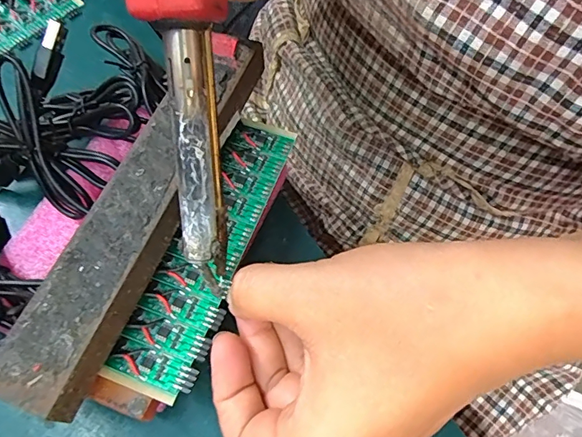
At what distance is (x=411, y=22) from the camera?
7.67 inches

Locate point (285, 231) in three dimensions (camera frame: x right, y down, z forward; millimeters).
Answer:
(-3, 7, 240)

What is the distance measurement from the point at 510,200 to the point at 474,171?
0.096 feet

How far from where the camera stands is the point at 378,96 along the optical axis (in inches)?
10.81

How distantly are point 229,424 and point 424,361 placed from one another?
84 millimetres

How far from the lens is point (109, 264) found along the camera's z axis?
17.6 cm

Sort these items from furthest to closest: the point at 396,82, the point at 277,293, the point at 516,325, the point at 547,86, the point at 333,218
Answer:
1. the point at 333,218
2. the point at 396,82
3. the point at 547,86
4. the point at 277,293
5. the point at 516,325

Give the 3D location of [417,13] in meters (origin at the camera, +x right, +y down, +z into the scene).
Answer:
(0.054, -0.087, 0.187)

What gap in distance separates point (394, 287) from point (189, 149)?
0.085 metres

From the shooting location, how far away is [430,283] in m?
0.130

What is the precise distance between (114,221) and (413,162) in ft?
0.592

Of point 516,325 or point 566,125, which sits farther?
point 566,125

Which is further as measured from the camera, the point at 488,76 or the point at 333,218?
the point at 333,218

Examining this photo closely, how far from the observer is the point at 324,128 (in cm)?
29.8

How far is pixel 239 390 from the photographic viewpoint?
17.6 cm

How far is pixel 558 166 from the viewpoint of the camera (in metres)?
0.244

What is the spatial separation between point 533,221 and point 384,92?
0.415ft

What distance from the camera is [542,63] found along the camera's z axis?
0.169 meters

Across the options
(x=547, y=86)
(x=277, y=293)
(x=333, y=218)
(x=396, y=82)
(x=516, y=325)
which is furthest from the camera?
(x=333, y=218)

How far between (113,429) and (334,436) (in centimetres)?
11.4

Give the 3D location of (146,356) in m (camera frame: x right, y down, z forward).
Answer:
(-0.060, 0.057, 0.185)

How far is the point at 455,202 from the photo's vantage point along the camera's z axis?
0.929 ft

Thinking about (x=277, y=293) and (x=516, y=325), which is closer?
(x=516, y=325)
